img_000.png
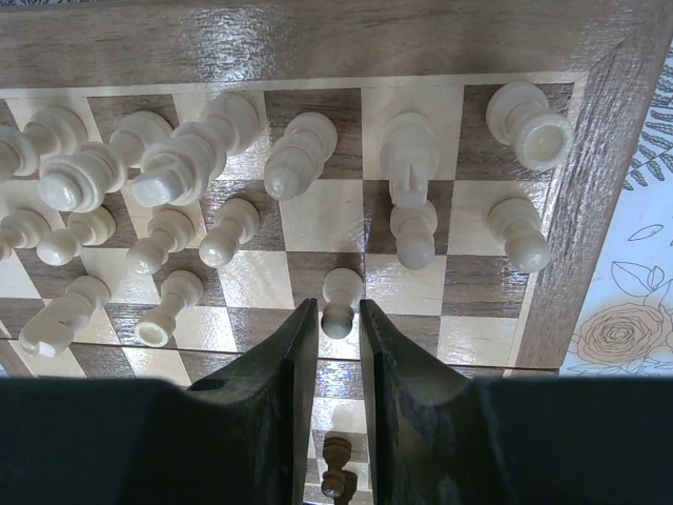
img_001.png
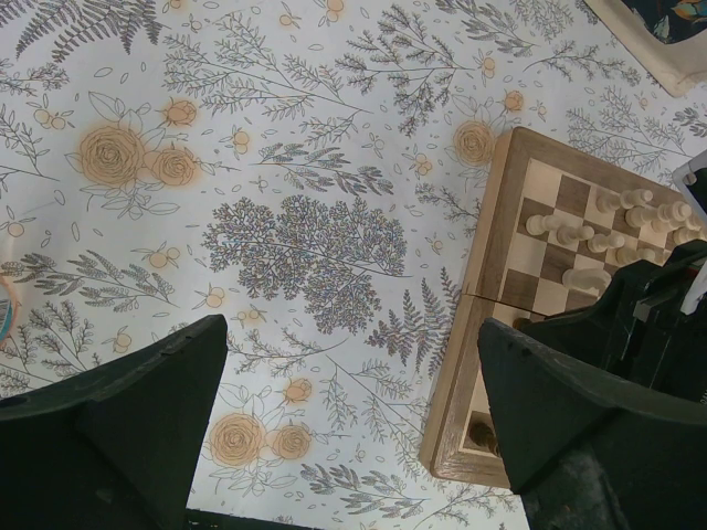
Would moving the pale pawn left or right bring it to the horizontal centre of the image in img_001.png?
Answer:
Left.
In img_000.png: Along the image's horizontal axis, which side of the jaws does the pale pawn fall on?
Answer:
Left.
